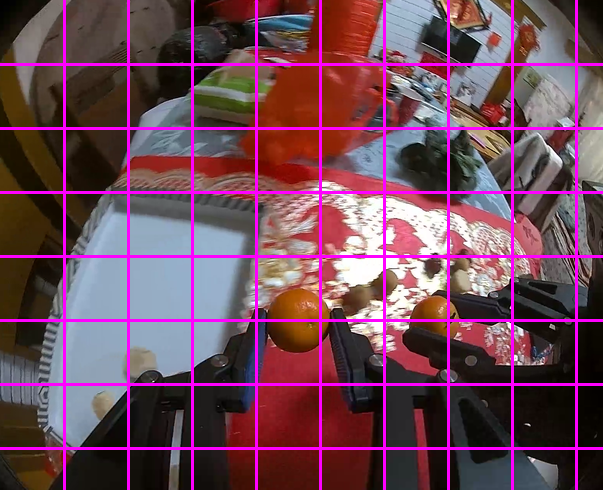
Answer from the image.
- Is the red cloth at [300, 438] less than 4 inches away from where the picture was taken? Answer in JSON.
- {"result": false}
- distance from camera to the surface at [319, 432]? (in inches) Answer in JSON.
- {"result_in": 6.7}
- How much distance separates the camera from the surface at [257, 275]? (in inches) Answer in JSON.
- {"result_in": 9.5}
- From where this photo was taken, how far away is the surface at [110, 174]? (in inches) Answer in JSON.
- {"result_in": 21.5}
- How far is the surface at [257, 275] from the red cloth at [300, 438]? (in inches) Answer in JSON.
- {"result_in": 6.7}
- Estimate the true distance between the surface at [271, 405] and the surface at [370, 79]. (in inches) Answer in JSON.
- {"result_in": 13.8}
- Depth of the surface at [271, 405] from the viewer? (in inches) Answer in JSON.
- {"result_in": 7.0}
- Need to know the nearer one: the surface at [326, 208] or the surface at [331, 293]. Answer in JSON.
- {"result": "surface at [331, 293]"}
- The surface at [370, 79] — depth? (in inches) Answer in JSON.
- {"result_in": 8.3}
